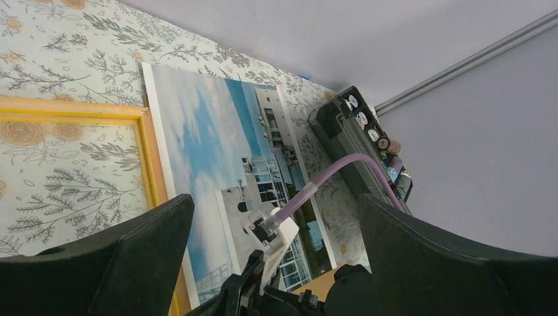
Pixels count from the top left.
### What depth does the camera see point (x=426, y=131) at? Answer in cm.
Roughly 87.7 centimetres

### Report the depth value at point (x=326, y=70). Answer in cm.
Roughly 72.5 centimetres

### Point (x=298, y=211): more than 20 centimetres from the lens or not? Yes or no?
Yes

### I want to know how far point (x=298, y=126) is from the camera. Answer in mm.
Roughly 629 millimetres

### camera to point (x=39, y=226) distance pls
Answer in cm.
Roughly 28.6 centimetres

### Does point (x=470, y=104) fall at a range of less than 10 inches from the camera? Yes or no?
No

